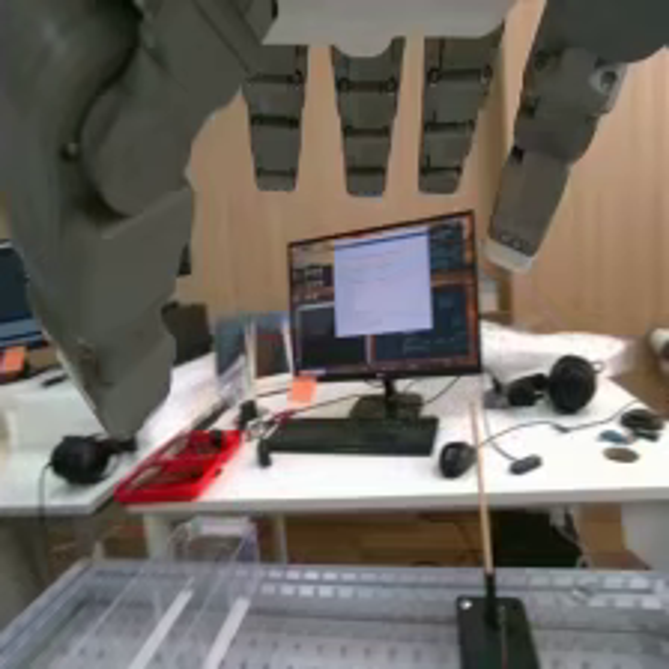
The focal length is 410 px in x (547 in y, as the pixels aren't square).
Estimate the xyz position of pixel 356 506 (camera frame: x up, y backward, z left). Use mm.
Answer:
(-255, -799, -35)

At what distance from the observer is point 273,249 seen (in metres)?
2.903

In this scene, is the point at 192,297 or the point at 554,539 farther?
the point at 192,297

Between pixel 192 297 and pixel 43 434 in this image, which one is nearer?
pixel 43 434

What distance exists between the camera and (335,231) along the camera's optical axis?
9.234 feet

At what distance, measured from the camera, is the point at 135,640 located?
17.36 inches

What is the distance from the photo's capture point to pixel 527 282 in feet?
8.026

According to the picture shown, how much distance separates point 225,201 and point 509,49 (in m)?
1.970

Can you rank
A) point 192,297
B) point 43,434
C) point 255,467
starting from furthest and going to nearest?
point 192,297 → point 43,434 → point 255,467

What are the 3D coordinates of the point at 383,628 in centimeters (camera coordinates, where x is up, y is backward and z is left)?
(-23.3, -42.5, -4.7)

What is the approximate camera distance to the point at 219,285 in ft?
9.857

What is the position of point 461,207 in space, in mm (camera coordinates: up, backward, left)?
(616, -2659, -798)

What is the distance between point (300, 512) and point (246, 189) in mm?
2388

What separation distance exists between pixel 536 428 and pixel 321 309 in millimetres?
609

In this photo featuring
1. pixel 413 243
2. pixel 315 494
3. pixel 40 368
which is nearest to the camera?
pixel 315 494

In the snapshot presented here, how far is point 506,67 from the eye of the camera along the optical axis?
239.0 cm

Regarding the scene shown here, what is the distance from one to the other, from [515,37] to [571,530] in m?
2.163

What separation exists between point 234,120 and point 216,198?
42.7 centimetres

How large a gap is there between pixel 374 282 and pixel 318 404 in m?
0.351

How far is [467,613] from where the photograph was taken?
41.5 centimetres

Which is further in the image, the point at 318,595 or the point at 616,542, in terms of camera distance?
the point at 616,542

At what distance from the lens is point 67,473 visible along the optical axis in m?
0.977

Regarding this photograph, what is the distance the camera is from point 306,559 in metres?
1.960
